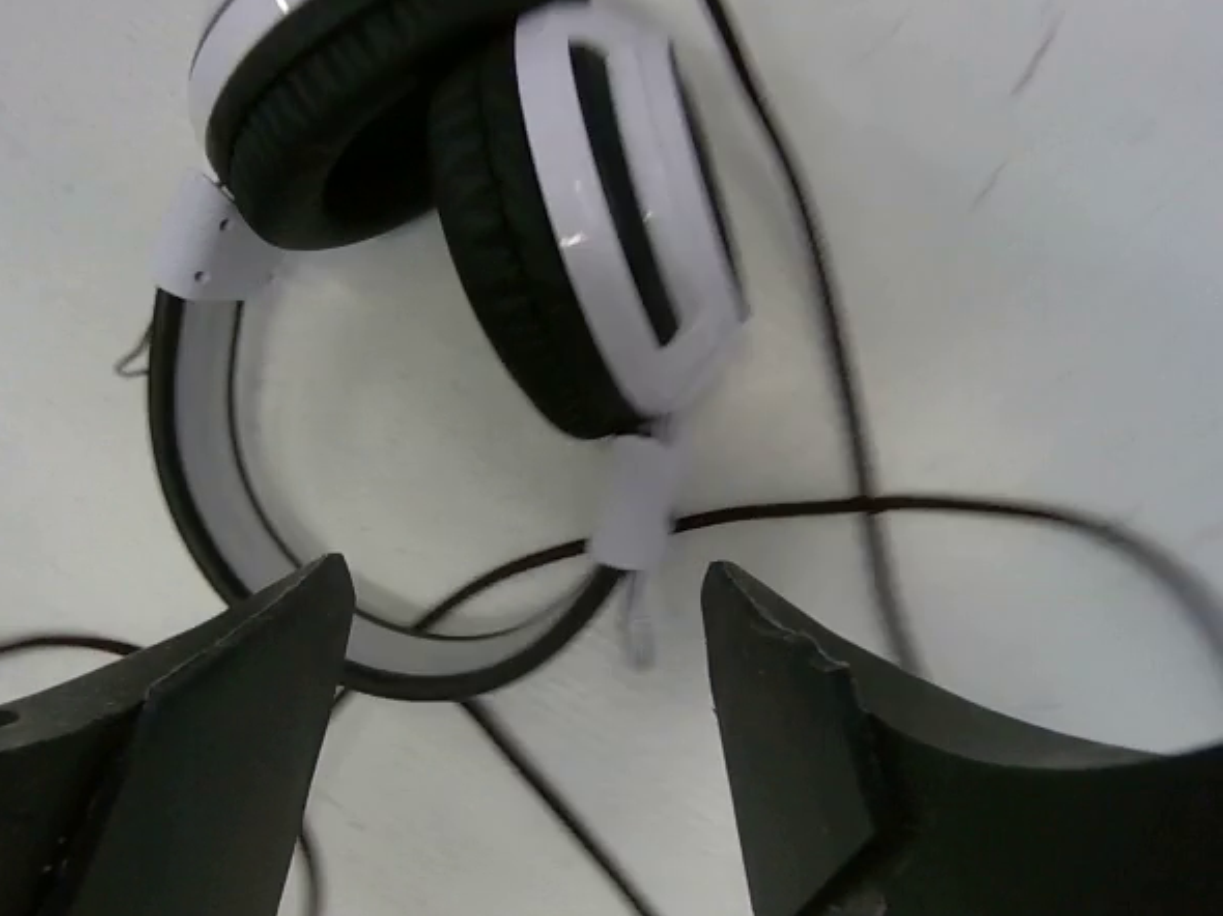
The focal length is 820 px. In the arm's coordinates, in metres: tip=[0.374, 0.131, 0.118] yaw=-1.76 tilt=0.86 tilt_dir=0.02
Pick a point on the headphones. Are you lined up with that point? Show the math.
Headphones: at (515, 106)
Where the gripper would land, going straight down: (596, 539)
Gap right in the image ≈ -0.006 m
Gap up in the image ≈ 0.090 m
Image right, in the arm's axes = (cos(yaw), sin(yaw)) = (cos(-1.76), sin(-1.76)) = (-0.188, -0.982)
Image up, in the arm's axes = (-sin(yaw), cos(yaw)) = (0.982, -0.188)
Move = gap right × image right + gap up × image up = -0.006 × (-0.188, -0.982) + 0.090 × (0.982, -0.188) = (0.090, -0.011) m
Goal = tip + move = (0.374, 0.131) + (0.090, -0.011) = (0.464, 0.120) m
Distance to move = √(0.090² + (-0.011)²) = 0.091 m
Lined up (within 0.02 m)? 0.091 ≥ 0.02, so no
